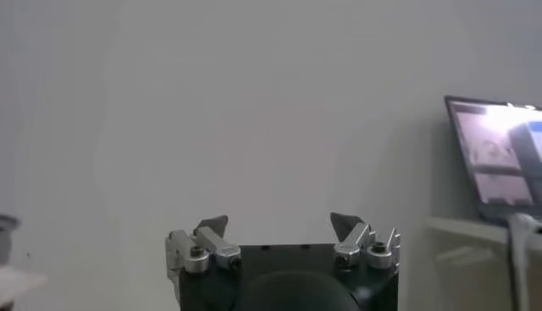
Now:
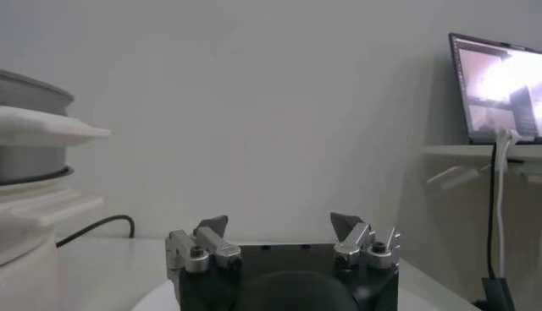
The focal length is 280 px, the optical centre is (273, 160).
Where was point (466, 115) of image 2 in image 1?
[472, 185]
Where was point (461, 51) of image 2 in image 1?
[459, 115]
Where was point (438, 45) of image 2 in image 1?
[435, 107]
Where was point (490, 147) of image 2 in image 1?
[504, 231]
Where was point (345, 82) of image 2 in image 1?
[339, 151]
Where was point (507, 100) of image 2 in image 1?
[517, 166]
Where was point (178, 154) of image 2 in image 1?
[159, 235]
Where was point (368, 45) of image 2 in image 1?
[362, 111]
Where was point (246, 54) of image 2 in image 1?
[232, 127]
